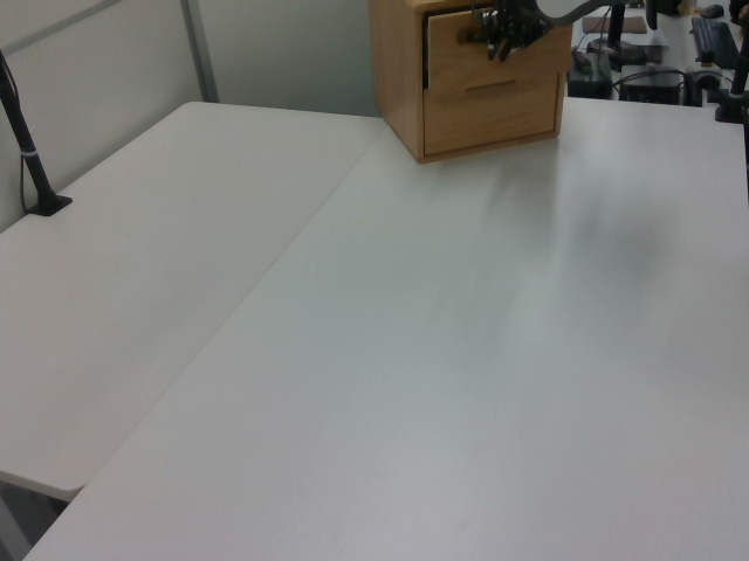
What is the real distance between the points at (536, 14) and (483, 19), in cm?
9.7
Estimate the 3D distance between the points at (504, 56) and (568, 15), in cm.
31.1
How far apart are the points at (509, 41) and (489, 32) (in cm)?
6.6
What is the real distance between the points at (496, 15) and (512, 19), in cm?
2.9
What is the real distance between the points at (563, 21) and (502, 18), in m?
0.218
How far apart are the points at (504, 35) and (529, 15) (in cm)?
7.8
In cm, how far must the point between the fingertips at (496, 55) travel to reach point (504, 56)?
1.9
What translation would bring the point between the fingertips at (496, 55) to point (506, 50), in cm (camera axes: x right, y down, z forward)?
1.5, -0.4, -1.7
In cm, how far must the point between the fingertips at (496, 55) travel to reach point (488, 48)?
2.9
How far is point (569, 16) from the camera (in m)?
1.094
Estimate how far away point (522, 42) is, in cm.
136.7
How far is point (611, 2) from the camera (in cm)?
104.2
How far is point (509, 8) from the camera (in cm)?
127.5
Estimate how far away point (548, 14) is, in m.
1.110
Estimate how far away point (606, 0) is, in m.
1.042
